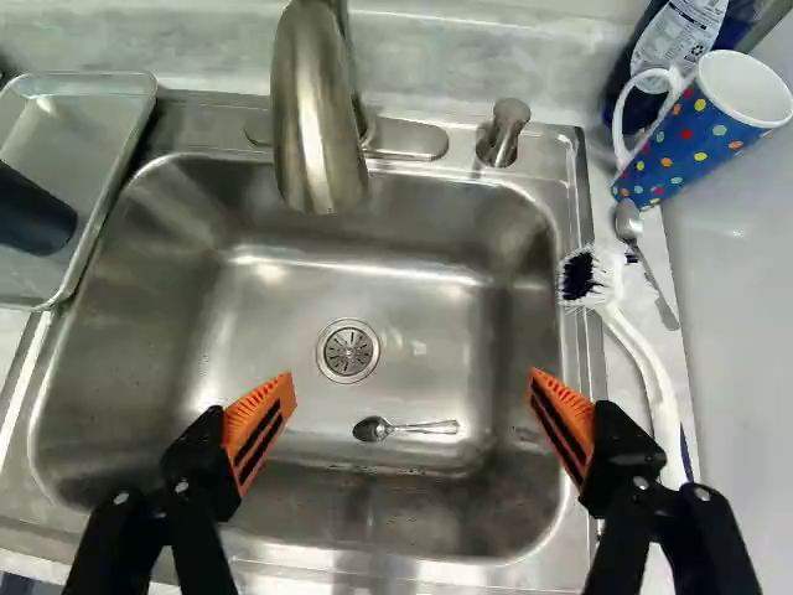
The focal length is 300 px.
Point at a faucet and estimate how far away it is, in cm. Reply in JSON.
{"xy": [324, 129], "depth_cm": 15.3}
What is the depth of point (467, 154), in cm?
38.5
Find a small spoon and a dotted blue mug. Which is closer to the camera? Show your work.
Small spoon: at (373, 428), depth ≈ 48.1 cm
Dotted blue mug: at (734, 102), depth ≈ 23.4 cm
Compare the depths: 23.4 < 48.1
Closer: dotted blue mug
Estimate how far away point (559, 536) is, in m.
0.285
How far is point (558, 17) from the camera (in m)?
0.320
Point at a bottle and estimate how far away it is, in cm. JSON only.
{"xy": [675, 31], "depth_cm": 26.1}
